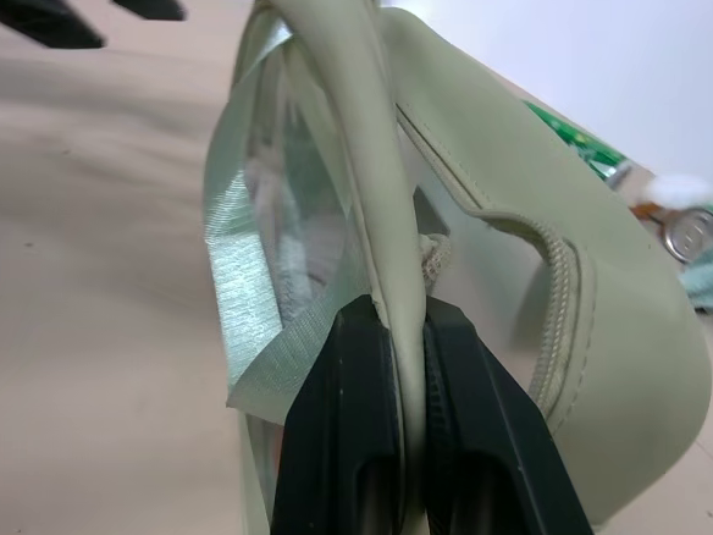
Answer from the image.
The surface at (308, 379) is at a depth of 7.1 cm.
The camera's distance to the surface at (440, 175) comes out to 11.1 cm.
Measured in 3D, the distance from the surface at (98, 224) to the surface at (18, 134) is 10.5 cm.
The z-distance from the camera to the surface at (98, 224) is 27.4 cm.
